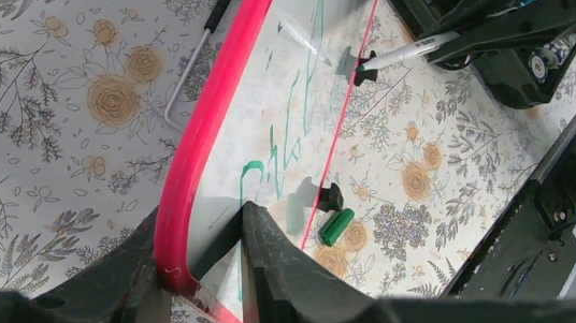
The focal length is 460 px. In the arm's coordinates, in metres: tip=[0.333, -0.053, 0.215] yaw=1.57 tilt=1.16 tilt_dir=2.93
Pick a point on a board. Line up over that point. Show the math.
Board: pixel (256, 147)
Spot straight below the gripper: (212, 216)
Gap right in the picture ≈ 0.005 m
Gap up in the picture ≈ 0.019 m
Picture right, in the arm's axes = (cos(yaw), sin(yaw)) = (cos(1.57), sin(1.57)) = (0.001, 1.000)
Picture up, in the arm's axes = (-sin(yaw), cos(yaw)) = (-1.000, 0.001)
Move = gap right × picture right + gap up × picture up = 0.005 × (0.001, 1.000) + 0.019 × (-1.000, 0.001) = (-0.019, 0.005) m
Target = tip + move = (0.333, -0.053) + (-0.019, 0.005) = (0.314, -0.048) m
Distance to move = √((-0.019)² + 0.005²) = 0.01965 m
Lined up already (within 0.02 m)? 0.01965 < 0.02, so yes
